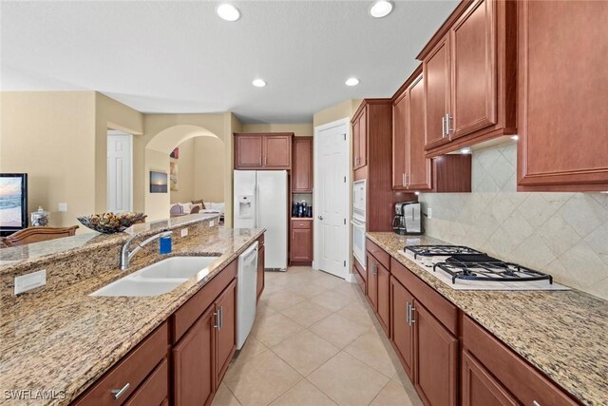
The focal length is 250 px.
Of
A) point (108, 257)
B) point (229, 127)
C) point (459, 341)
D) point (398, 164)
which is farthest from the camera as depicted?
point (229, 127)

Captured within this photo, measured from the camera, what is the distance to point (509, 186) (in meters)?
1.52

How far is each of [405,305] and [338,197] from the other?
2.41m

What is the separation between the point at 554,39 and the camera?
2.94 ft

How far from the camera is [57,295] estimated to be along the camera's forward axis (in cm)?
109

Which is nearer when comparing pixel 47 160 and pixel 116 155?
pixel 47 160

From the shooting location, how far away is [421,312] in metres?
1.40

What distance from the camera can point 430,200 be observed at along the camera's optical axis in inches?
99.8

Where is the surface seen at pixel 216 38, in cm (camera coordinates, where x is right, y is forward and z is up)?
(-81, 228, 152)

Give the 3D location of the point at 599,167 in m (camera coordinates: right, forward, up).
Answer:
(0.91, 0.76, 0.11)

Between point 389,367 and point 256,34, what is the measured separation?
299cm

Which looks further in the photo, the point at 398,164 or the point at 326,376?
the point at 398,164

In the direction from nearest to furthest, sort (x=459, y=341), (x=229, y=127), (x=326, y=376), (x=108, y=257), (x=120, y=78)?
(x=459, y=341)
(x=108, y=257)
(x=326, y=376)
(x=120, y=78)
(x=229, y=127)

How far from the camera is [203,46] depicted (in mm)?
2402

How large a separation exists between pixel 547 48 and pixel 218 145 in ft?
32.4

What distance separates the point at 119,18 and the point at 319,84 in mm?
2103

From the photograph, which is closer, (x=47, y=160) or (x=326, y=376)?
(x=326, y=376)

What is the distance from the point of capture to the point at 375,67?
2791mm

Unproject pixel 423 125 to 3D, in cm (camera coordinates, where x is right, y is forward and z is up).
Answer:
(98, 204, 63)

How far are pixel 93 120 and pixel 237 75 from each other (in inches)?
90.1

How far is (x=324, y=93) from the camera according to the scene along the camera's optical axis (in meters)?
3.53

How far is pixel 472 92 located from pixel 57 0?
2.97m

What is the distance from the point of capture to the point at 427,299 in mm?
1318
